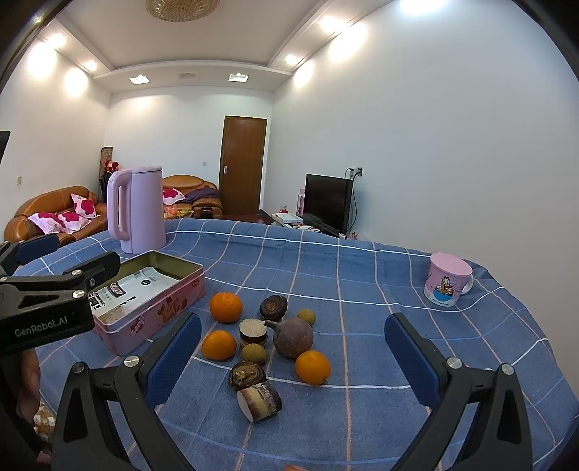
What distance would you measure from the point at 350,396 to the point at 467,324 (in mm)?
291

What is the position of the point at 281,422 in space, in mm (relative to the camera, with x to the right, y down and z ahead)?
(-9, 158, 157)

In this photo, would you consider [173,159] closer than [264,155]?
Yes

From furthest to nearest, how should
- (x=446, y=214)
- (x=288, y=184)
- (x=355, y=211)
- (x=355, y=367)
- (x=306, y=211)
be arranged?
(x=288, y=184)
(x=306, y=211)
(x=355, y=211)
(x=446, y=214)
(x=355, y=367)

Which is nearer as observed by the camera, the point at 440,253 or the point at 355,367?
the point at 355,367

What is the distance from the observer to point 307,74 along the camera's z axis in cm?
244.5

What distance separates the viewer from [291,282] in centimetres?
42.5

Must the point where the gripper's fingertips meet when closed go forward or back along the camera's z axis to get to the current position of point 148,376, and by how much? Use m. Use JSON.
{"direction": "back", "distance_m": 0.074}

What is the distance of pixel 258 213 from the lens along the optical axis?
4639 mm

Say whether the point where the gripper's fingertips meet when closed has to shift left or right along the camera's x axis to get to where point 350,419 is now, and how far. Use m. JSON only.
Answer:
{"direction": "right", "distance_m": 0.055}

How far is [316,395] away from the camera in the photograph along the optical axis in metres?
0.192

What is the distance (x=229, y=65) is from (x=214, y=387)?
4026 millimetres

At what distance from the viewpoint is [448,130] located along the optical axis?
2.949ft

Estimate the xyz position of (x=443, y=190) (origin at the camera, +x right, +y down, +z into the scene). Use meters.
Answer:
(0.855, -0.333, 1.007)

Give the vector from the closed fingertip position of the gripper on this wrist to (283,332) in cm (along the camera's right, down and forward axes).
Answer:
(-1.0, 5.5, 10.3)

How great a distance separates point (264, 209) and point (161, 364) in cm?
445.2

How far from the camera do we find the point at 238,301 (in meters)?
0.298

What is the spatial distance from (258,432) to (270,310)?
7.00 inches

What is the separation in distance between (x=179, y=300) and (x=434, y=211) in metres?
1.305

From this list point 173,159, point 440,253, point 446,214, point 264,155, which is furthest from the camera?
point 264,155

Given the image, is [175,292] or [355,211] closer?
[175,292]

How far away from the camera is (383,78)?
1.259 meters

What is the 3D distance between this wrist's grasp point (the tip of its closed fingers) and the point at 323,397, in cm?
13.3

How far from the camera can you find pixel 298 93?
9.046ft

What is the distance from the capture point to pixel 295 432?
0.148m

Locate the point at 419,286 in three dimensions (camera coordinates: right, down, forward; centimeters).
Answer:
(29.4, 8.5, 44.8)

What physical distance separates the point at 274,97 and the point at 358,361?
4879mm
